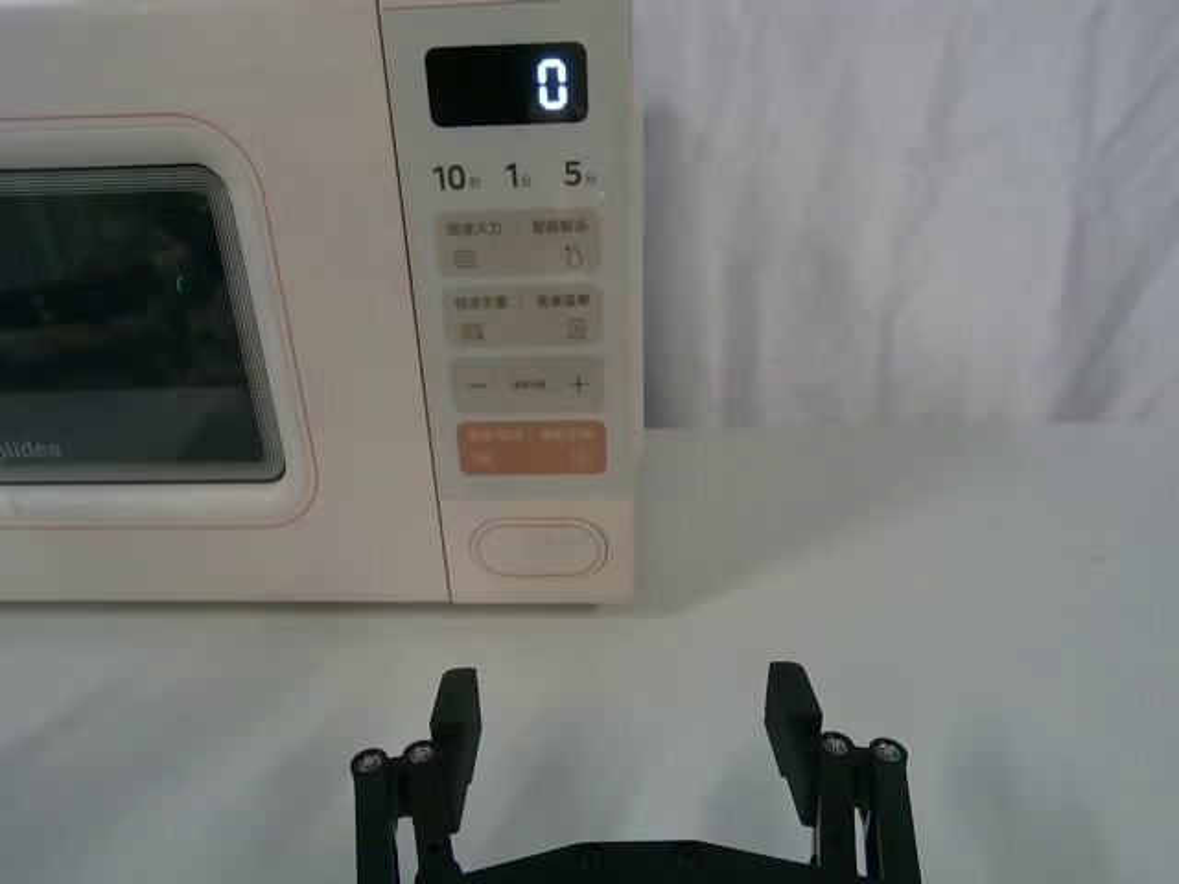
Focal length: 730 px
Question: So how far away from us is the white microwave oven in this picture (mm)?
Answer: 267

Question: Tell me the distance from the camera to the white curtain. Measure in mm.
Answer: 550

